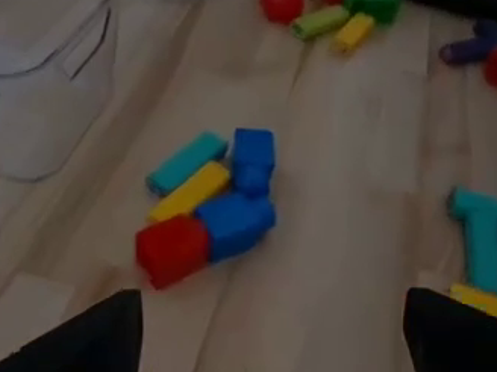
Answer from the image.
**Tell me the width of the short red block at pixel (x=173, y=239) in the real world. (Unit: centimeters)**
5.1 cm

**The green block at pixel (x=375, y=0) or the short red block at pixel (x=173, y=239): which one is farther away from the camera?**
The green block

